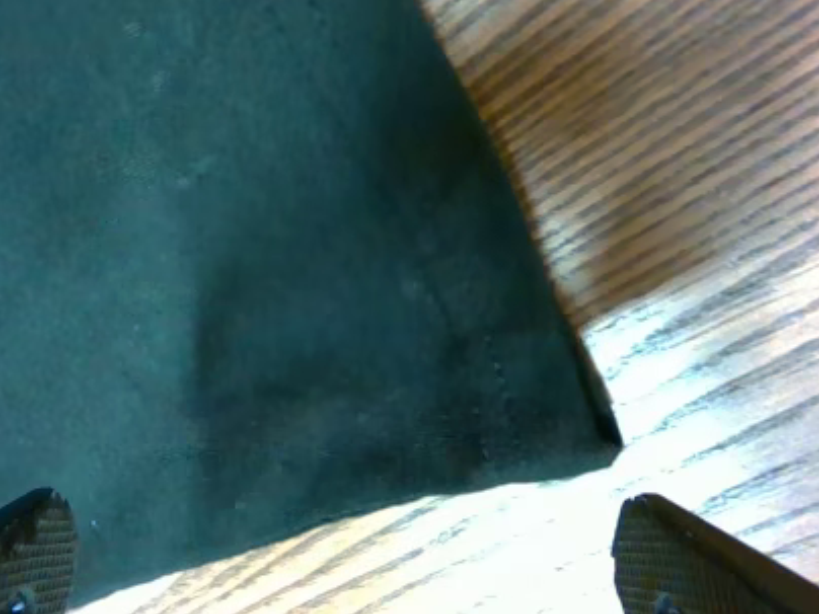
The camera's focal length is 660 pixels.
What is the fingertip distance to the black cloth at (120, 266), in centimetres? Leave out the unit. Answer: 7.2
